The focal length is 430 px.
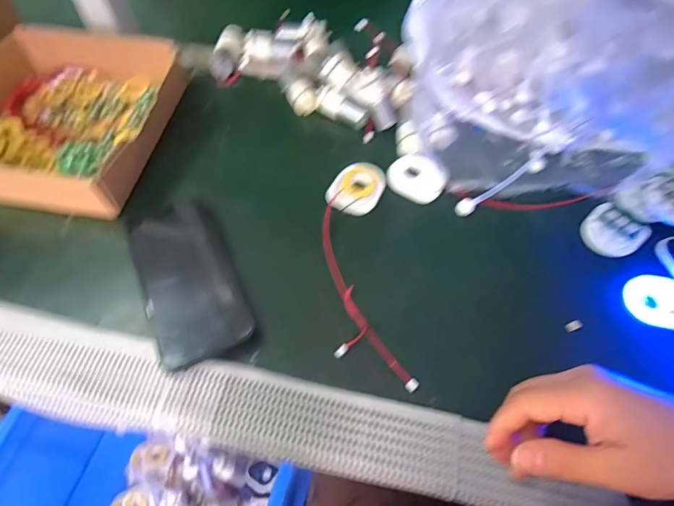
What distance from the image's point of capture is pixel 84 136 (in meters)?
0.48

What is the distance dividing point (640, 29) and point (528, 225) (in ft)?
0.66

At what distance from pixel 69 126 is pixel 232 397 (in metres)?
0.36

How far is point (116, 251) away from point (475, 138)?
377 mm

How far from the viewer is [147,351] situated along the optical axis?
34.8 cm

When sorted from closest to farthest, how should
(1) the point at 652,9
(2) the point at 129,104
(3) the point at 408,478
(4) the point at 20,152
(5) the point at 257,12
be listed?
(3) the point at 408,478
(1) the point at 652,9
(4) the point at 20,152
(2) the point at 129,104
(5) the point at 257,12

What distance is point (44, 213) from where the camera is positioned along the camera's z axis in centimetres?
43.1

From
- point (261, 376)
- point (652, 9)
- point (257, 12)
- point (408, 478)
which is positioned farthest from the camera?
point (257, 12)

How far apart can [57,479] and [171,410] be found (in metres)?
0.57

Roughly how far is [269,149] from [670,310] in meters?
0.41

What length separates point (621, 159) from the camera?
44.8cm

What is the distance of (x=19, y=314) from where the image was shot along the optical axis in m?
0.37

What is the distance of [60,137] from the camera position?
0.48 m

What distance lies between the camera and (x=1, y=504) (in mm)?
615

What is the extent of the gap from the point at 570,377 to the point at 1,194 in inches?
19.87

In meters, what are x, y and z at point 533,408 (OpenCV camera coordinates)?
(0.122, 0.097, 0.269)

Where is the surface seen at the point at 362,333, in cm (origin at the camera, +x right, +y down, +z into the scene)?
(2.1, 6.8, 36.3)

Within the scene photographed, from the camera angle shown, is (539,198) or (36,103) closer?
(539,198)

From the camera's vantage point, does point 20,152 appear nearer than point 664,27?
No

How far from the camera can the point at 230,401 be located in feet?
1.11

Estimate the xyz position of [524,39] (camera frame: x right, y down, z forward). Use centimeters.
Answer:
(18.4, -21.0, 42.6)

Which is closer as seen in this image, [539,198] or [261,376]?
[261,376]

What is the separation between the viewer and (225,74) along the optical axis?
52.9 cm
